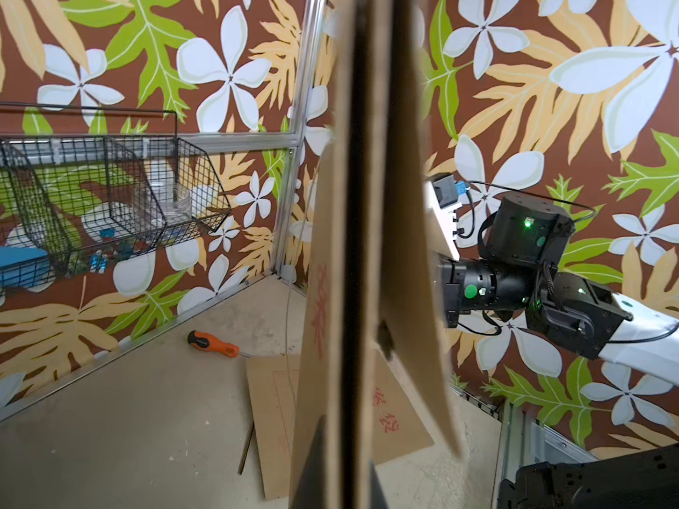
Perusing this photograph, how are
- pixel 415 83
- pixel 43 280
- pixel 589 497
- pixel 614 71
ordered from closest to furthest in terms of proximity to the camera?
pixel 415 83 < pixel 43 280 < pixel 589 497 < pixel 614 71

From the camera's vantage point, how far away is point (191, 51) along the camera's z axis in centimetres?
54.3

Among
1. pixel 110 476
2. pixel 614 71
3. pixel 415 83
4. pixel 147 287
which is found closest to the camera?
pixel 415 83

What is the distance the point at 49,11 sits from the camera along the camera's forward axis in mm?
380

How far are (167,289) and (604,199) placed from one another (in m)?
0.88

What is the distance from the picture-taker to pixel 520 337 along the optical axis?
2.286 feet

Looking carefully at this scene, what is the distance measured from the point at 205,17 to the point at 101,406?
2.121ft

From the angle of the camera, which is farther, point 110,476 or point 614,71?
point 614,71

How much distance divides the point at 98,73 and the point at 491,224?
0.57 m

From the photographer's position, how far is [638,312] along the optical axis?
0.32 meters

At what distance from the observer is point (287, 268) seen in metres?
1.04

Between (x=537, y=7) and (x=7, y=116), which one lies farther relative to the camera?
(x=537, y=7)

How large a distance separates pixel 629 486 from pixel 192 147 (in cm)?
80.0

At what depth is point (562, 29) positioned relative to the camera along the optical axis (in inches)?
20.21

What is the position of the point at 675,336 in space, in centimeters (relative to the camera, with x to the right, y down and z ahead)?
(32.6, 7.5, 30.2)

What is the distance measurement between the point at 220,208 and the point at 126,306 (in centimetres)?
27.6

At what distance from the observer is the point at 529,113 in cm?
56.9

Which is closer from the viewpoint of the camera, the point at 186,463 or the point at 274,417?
the point at 186,463

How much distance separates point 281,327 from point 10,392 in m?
0.48

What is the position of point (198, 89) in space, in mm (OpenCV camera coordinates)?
(-260, -284, 582)

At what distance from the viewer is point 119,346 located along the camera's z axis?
0.67m

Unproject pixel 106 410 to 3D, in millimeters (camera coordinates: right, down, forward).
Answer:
(-395, 248, 534)

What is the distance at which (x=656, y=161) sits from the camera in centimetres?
49.9
